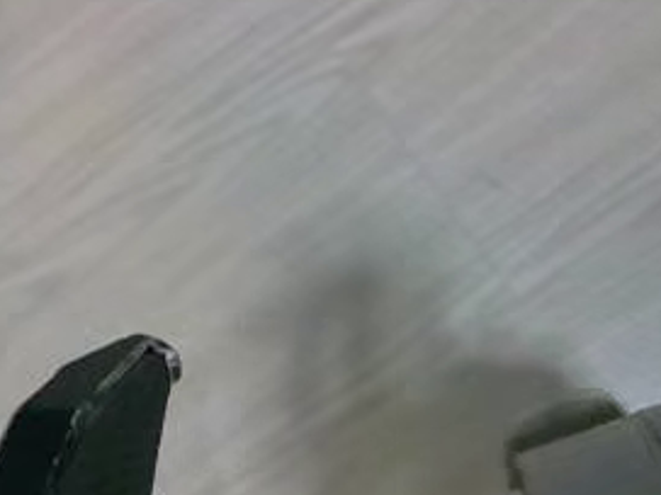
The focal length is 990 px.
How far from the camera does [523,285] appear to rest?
0.515 m

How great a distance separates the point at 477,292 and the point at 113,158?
21.4 cm

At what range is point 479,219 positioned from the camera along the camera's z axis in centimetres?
52.6

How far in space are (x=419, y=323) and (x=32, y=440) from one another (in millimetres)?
440

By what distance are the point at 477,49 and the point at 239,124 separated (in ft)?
0.454

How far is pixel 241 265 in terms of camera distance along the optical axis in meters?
0.536

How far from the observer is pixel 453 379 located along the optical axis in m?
0.510

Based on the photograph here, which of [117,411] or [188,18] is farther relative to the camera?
[188,18]

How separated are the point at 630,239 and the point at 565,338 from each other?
0.064 meters

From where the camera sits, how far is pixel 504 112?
53.9 cm

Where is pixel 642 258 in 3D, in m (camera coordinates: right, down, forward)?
(0.165, 0.006, 0.511)

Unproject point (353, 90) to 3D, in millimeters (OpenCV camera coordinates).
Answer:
(14, -87, 552)

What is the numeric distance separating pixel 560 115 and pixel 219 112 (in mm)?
187

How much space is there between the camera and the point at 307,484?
50.8 cm

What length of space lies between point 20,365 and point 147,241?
0.093 meters

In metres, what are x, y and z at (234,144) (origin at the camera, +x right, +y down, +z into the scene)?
(-0.052, -0.057, 0.553)

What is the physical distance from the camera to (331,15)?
1.855ft

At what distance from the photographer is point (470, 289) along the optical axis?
519 mm

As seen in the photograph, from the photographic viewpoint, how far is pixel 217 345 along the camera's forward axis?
527 mm

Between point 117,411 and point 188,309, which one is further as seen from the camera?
point 188,309
